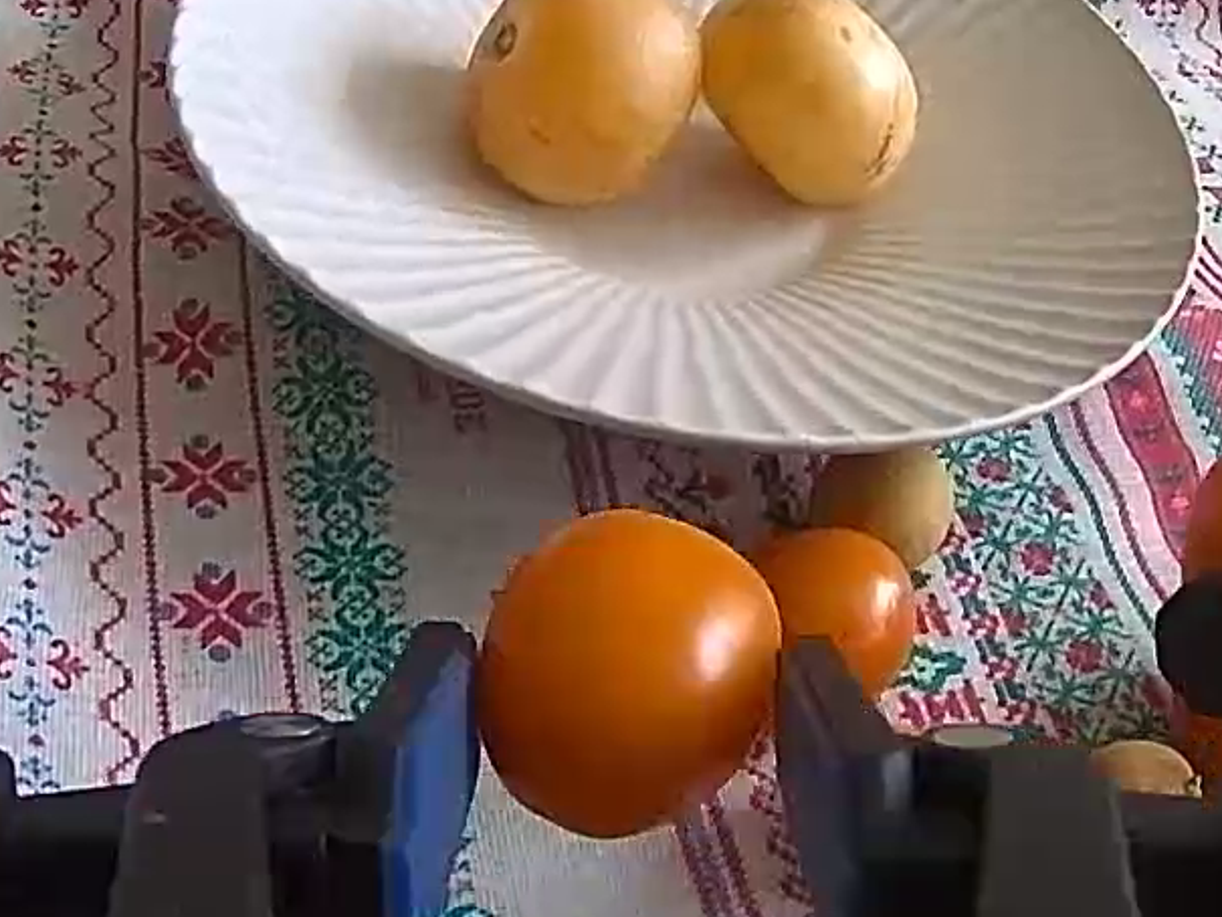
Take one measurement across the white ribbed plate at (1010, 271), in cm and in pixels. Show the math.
Physical size ≈ 20.7 cm
Edge pixels: (180, 5), (1191, 258)
Size in the image = √((1191 − 180)² + (258 − 5)²) = 1042 px
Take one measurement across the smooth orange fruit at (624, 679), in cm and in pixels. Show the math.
Physical size ≈ 3.3 cm
Edge pixels: (574, 831), (676, 523)
Size in the image = √((676 − 574)² + (831 − 523)²) = 324 px
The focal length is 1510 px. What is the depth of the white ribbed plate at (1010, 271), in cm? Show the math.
Depth = focal length × physical size ÷ size in the image = 1510 × 20.7 ÷ 1042 = 30.0 cm
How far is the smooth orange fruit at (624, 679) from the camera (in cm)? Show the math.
Depth = focal length × physical size ÷ size in the image = 1510 × 3.3 ÷ 324 = 15.4 cm
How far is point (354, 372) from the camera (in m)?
0.27
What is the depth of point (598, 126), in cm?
29.1
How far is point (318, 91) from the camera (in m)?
0.30
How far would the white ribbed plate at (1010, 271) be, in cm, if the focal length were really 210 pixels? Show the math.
Depth = focal length × physical size ÷ size in the image = 210 × 20.7 ÷ 1042 = 4.2 cm
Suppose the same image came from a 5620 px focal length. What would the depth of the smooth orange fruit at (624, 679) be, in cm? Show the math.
Depth = focal length × physical size ÷ size in the image = 5620 × 3.3 ÷ 324 = 57.2 cm
